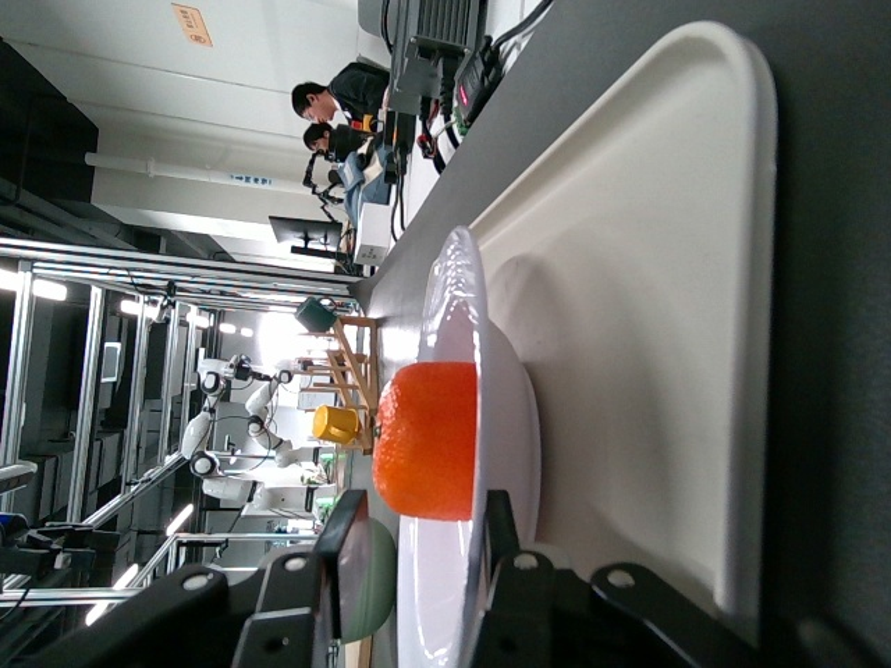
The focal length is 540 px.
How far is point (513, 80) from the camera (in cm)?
31.6
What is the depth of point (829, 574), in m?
0.093
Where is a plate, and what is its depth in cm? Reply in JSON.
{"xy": [440, 585], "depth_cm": 28.4}
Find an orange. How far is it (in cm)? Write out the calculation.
Position in the image: (425, 448)
Edges: (423, 516), (426, 362)
Size in pixels = √((426 - 423)² + (516 - 362)²) = 154 px
Physical size ≈ 6.1 cm
Depth = focal length · physical size / size in pixels = 540 · 6.1 / 154 = 21.4 cm
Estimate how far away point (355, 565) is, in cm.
15.1
